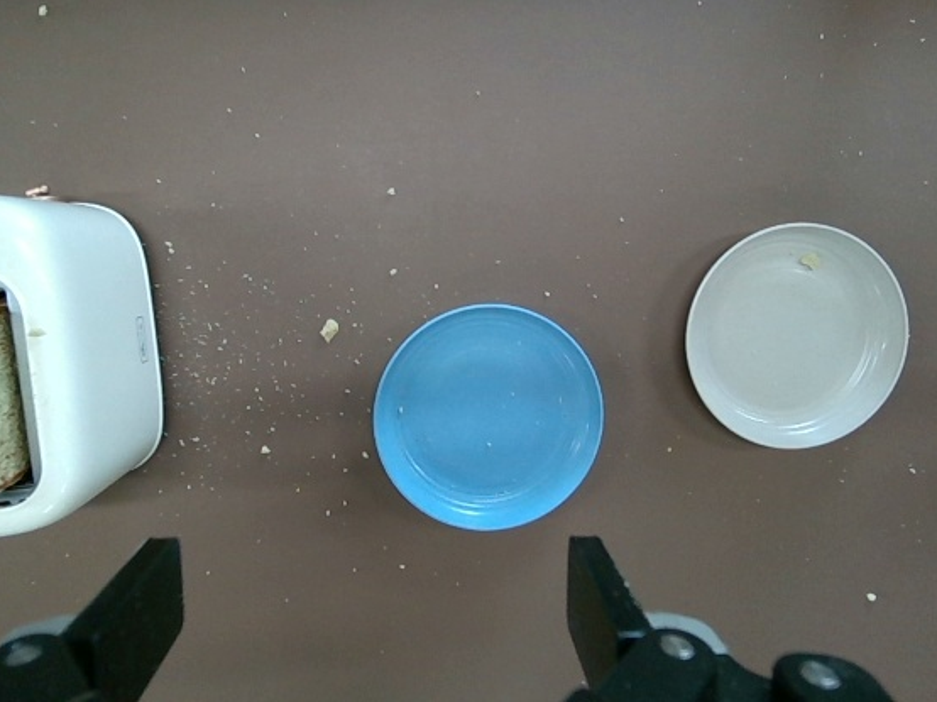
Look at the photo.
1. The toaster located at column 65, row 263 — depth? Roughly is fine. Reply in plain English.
About 17 inches.
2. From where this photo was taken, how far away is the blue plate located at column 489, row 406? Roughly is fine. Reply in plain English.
Close to 23 inches.
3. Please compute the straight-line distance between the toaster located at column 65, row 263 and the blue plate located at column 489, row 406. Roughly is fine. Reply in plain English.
Around 14 inches.
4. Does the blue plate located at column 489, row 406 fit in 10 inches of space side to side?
Yes
